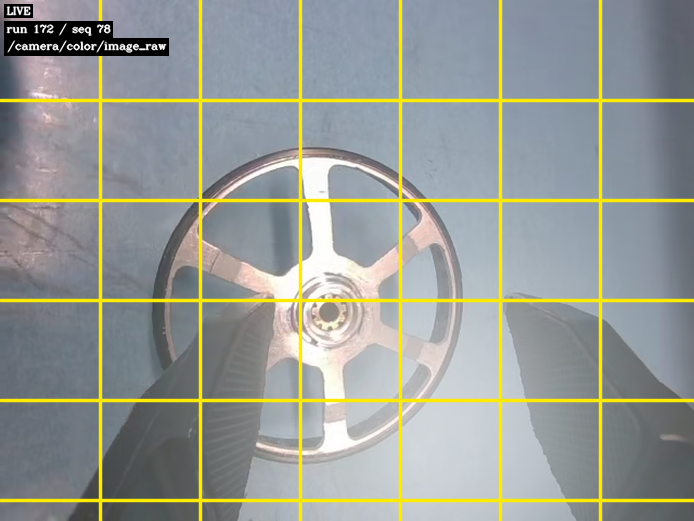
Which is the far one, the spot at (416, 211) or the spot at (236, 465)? spot at (416, 211)
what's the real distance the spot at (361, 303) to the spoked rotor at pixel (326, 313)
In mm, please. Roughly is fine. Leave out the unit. 10
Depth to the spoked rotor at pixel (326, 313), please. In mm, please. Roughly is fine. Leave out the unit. 116
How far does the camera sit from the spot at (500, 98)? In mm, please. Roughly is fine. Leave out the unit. 226
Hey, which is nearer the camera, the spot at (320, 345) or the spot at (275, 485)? spot at (320, 345)
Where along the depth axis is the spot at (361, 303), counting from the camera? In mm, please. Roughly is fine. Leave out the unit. 114
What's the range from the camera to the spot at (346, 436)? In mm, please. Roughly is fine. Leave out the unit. 121
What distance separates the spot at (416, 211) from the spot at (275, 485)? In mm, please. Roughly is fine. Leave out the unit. 102
